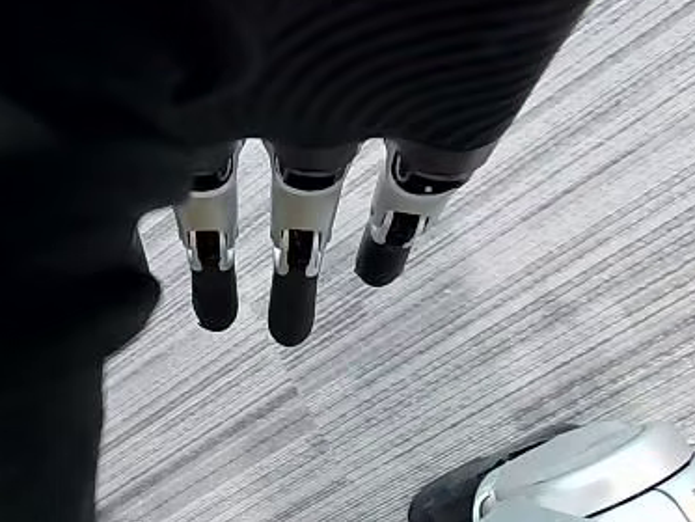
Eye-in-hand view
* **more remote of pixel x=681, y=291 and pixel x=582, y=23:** pixel x=582, y=23
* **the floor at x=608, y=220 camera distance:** 57.1 cm
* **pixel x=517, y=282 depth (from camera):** 57.2 cm
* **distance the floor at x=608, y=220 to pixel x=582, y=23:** 20.1 cm
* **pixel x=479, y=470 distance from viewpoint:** 52.1 cm
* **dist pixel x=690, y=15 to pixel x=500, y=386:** 38.1 cm
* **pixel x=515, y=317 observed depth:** 56.3 cm
